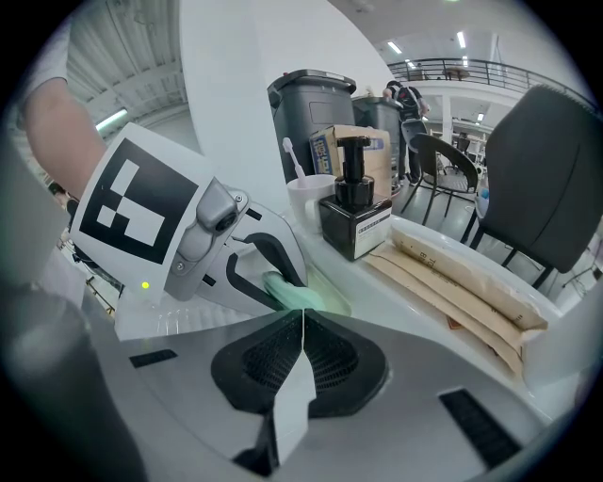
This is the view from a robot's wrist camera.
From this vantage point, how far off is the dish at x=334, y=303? ~0.193 meters.
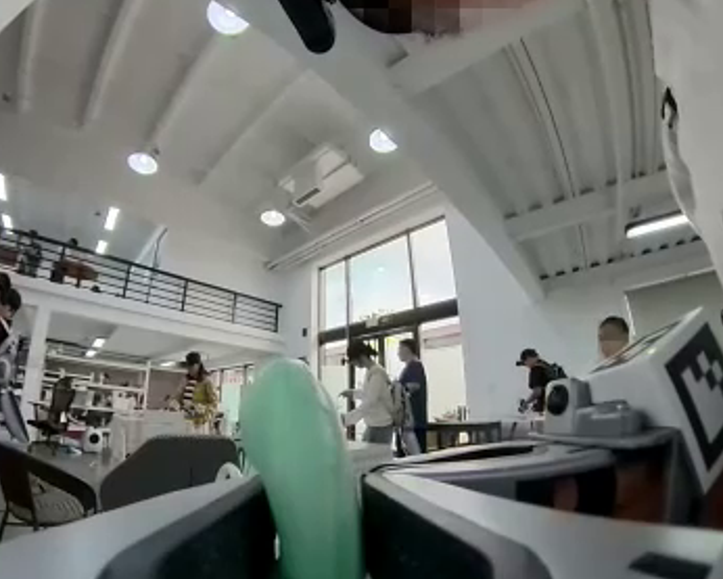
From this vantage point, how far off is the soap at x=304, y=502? ~0.072 meters.
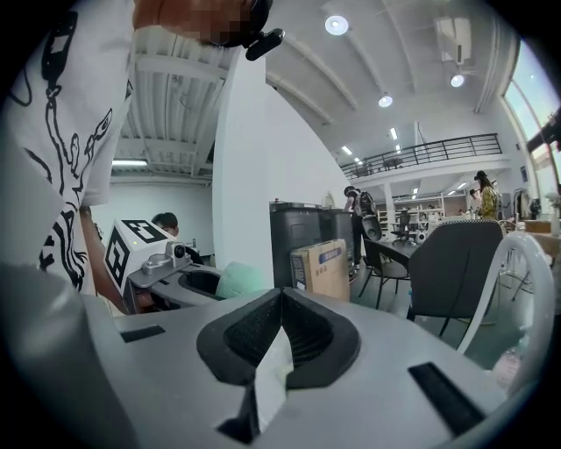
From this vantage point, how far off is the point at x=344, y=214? ~1.630 meters.
